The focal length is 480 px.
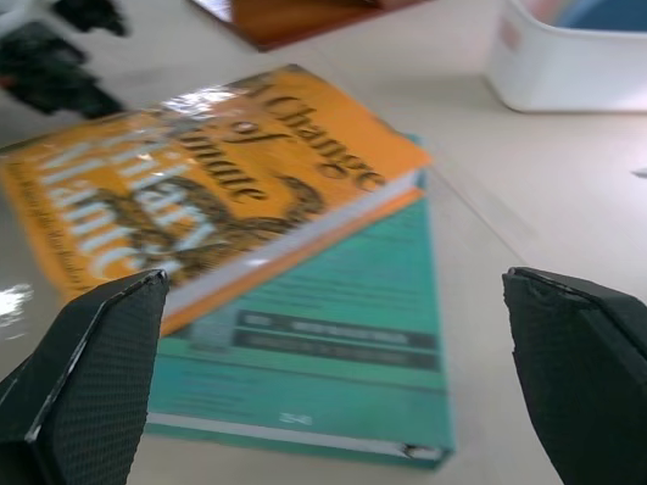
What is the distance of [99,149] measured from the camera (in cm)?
28.4

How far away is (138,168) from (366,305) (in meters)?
0.153

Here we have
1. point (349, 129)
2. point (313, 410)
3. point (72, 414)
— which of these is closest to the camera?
point (72, 414)

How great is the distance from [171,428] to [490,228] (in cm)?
24.8

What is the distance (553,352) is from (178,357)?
189 millimetres

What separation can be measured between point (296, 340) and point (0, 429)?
0.195 m

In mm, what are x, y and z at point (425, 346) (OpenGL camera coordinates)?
(52, -53, -250)

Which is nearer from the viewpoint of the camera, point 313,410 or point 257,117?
point 313,410

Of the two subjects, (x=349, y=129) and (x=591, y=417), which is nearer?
(x=591, y=417)

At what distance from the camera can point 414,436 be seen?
22.0 centimetres

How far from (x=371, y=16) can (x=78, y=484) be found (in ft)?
1.963

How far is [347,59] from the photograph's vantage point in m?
0.504

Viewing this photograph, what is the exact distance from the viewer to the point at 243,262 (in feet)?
0.798

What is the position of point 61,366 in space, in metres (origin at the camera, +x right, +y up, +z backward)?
(-0.035, -0.016, -0.061)

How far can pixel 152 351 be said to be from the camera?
91mm

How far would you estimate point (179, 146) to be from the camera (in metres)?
0.292

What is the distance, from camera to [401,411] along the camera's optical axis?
0.227 meters

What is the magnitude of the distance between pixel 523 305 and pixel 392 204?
0.706 ft

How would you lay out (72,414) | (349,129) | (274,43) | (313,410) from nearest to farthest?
1. (72,414)
2. (313,410)
3. (349,129)
4. (274,43)

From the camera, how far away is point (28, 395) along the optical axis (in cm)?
5.7

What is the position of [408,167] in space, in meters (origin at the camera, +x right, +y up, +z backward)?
(0.052, 0.046, -0.299)

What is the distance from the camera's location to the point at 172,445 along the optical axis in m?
0.230
